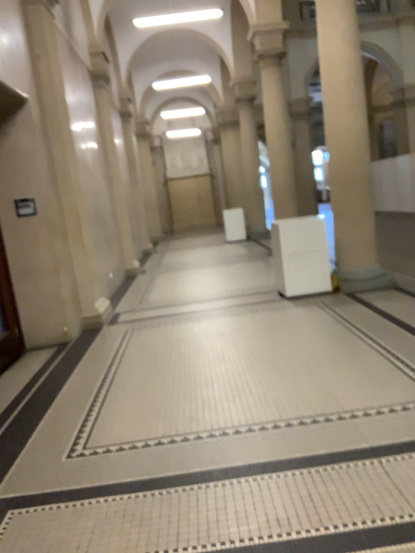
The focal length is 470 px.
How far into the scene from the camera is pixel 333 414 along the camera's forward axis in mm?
2877

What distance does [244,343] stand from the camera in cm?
449

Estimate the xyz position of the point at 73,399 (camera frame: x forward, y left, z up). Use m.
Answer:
(3.68, 1.06, -0.98)

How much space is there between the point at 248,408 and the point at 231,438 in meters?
0.39

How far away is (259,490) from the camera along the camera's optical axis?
2.26m

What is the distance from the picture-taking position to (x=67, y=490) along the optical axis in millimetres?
2471

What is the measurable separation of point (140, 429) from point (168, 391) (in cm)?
60

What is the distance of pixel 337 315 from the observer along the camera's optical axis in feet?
16.4

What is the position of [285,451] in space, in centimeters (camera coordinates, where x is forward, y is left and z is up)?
(255, -42, -96)

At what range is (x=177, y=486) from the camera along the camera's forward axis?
2.38 meters

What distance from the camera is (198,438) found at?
9.28ft

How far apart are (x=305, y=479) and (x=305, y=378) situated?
49.1 inches

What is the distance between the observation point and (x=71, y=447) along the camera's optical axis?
9.61ft

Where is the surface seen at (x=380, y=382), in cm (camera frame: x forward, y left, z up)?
(324, -119, -74)

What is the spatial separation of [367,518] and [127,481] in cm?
121

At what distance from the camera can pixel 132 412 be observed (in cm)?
332
